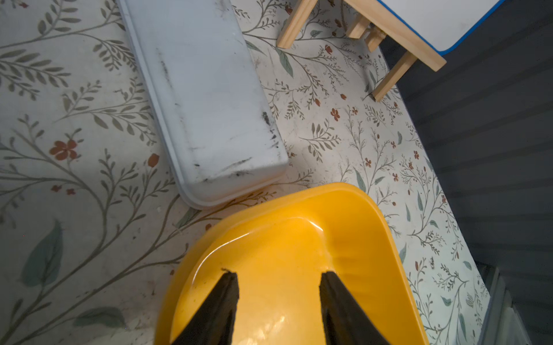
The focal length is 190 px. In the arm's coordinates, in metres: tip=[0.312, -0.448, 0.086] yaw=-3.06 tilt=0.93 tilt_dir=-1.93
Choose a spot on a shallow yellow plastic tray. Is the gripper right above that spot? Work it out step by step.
Shallow yellow plastic tray: pixel (319, 230)
Where the gripper would land: (234, 269)
Gap right in the image ≈ 0.085 m
Gap up in the image ≈ 0.030 m
Image right, in the arm's axes = (cos(yaw), sin(yaw)) = (cos(-3.06), sin(-3.06)) = (-0.997, -0.082)
Image up, in the arm's axes = (-sin(yaw), cos(yaw)) = (0.082, -0.997)
Move = gap right · image right + gap up · image up = 0.085 · (-0.997, -0.082) + 0.030 · (0.082, -0.997) = (-0.082, -0.037) m
Goal = tip + move = (0.312, -0.448) + (-0.082, -0.037) = (0.230, -0.485) m
Length of the move = √((-0.082)² + (-0.037)²) = 0.090 m
Lined up (within 0.02 m)? 0.090 ≥ 0.02, so no
